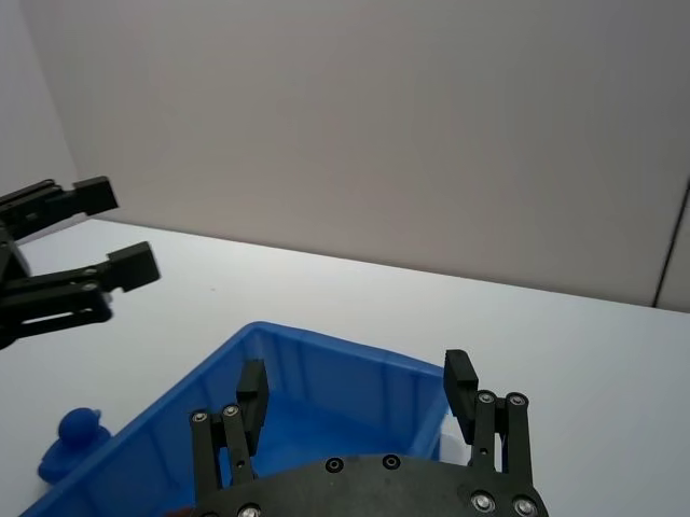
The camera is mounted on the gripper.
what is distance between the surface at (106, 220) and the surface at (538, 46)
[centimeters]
76 centimetres
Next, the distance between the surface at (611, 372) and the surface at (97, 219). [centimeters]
84 centimetres
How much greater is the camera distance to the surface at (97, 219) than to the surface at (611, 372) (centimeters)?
43 centimetres
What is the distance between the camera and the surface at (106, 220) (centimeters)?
79 centimetres
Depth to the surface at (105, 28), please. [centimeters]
60 centimetres
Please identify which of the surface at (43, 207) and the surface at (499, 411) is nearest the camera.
the surface at (499, 411)
